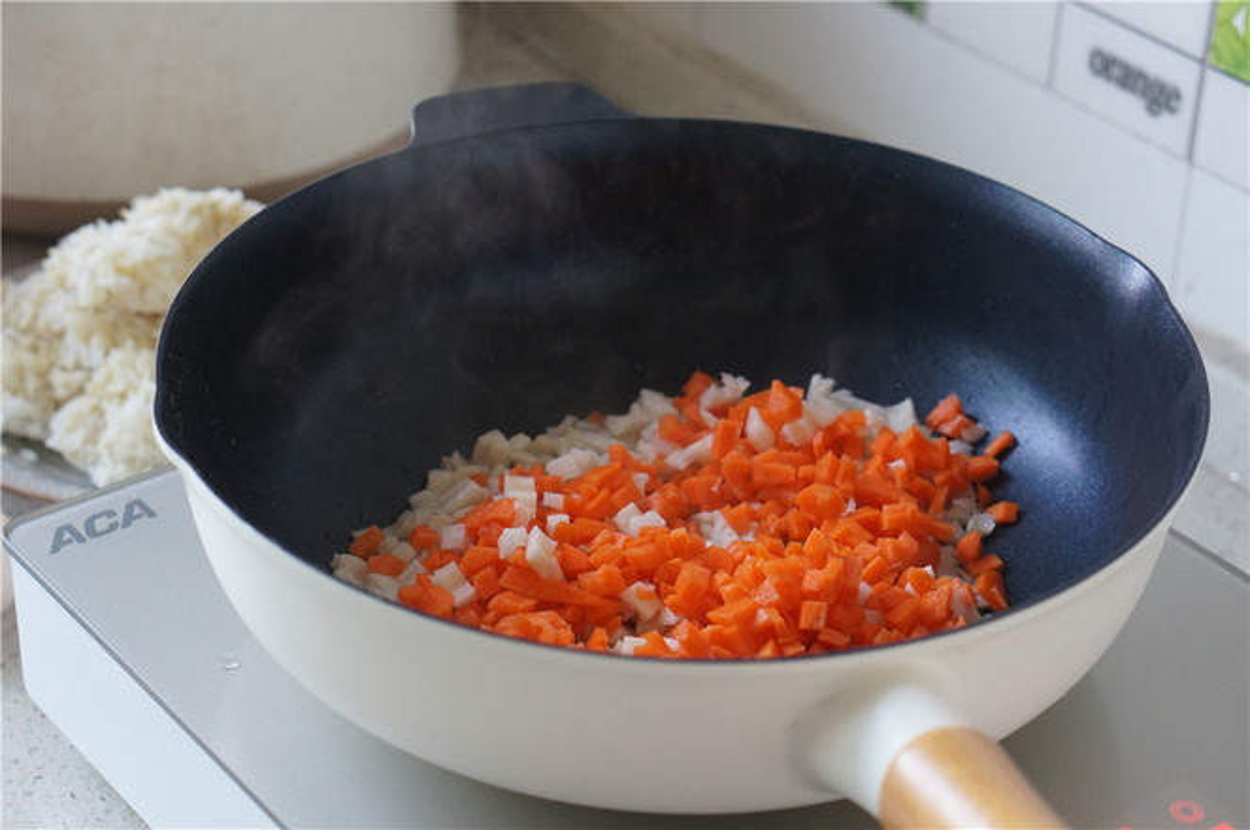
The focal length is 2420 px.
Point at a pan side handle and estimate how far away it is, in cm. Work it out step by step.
Pixel: (508, 110)
Endpoints: (413, 119), (636, 116)
Span in the image = sqrt((636 - 413)**2 + (119 - 116)**2) = 223 px
Real span ~ 7.1 cm
Depth = focal length * real span / span in the image = 2420 * 7.1 / 223 = 77.0 cm
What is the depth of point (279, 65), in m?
0.964
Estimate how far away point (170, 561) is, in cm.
71.0
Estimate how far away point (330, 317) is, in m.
0.736
